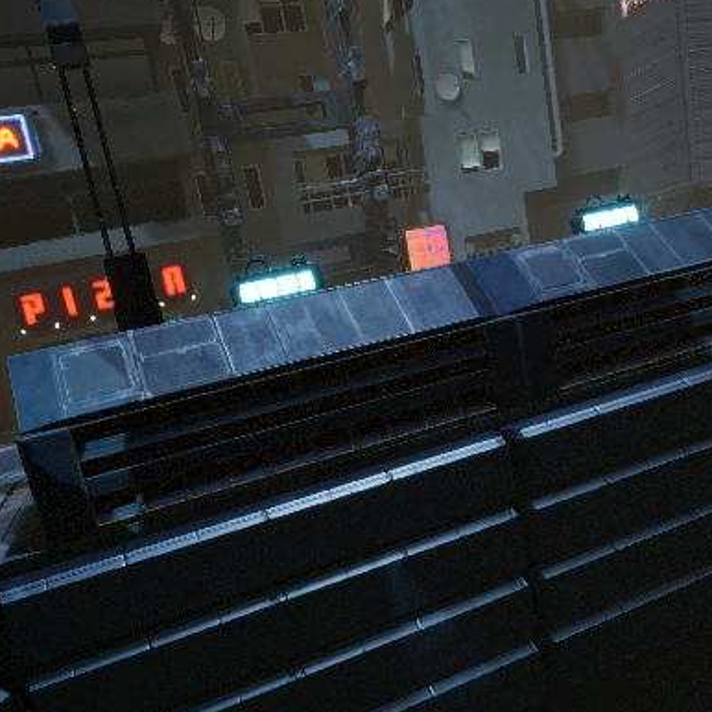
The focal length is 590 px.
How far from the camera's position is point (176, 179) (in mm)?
15190

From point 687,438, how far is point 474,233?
14423 mm

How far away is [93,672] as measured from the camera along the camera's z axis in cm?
543

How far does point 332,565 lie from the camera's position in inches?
262

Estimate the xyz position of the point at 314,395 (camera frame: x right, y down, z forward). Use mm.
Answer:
(-504, 484, 6785)

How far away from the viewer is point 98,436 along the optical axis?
605 centimetres

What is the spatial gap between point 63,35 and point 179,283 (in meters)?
9.89

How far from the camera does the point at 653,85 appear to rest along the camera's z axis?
24.5m

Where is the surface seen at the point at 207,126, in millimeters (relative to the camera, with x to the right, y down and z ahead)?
(-4113, -6151, 16459)

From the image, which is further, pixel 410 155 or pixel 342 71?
pixel 410 155

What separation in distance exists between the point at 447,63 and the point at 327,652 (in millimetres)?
19967

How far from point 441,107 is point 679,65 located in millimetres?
9171

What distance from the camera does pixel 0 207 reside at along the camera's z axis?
1369 centimetres

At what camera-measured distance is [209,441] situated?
6.49m

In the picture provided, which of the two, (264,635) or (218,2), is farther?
(218,2)

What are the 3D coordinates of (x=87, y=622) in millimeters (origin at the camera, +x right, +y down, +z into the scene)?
(-2670, 2649, 5409)

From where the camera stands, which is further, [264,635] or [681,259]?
[681,259]

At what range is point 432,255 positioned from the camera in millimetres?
21318

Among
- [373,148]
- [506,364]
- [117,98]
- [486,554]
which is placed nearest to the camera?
[486,554]

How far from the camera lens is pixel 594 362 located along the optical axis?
858 cm

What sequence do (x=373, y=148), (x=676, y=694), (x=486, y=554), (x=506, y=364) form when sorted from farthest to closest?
1. (x=373, y=148)
2. (x=676, y=694)
3. (x=506, y=364)
4. (x=486, y=554)

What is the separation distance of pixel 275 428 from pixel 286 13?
1867 centimetres

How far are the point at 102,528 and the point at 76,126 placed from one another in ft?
18.0
